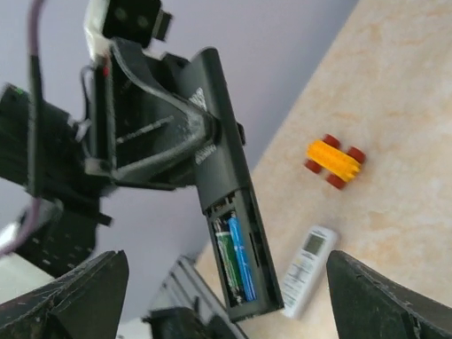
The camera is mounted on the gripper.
is the blue battery at column 245, row 273 farther than 6 cm from the gripper fingertips, measured straight-line? (yes/no)
Answer:
no
Robot gripper question: is the green battery at column 224, row 242 within 12 cm of the fingertips in a straight line? (yes/no)
Answer:
yes
